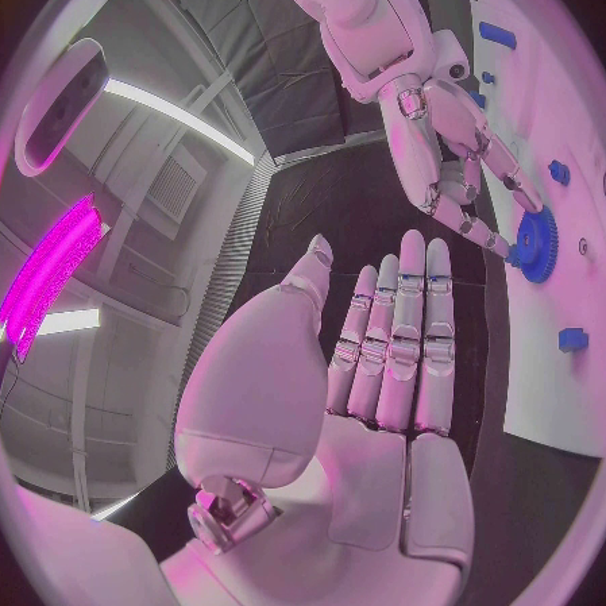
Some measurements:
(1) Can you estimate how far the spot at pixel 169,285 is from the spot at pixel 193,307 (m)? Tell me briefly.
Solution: About 0.4 metres.
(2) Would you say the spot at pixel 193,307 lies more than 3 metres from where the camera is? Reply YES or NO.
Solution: NO
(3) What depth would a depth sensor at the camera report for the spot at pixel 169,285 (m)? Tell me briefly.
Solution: Its depth is about 1.7 metres.
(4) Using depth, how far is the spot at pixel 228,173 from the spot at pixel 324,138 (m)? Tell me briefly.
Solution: Best guess: 1.5 metres.
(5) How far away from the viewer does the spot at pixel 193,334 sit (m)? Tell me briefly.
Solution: 1.6 metres or so.
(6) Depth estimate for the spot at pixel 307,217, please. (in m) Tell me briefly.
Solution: 1.1 metres from the camera.
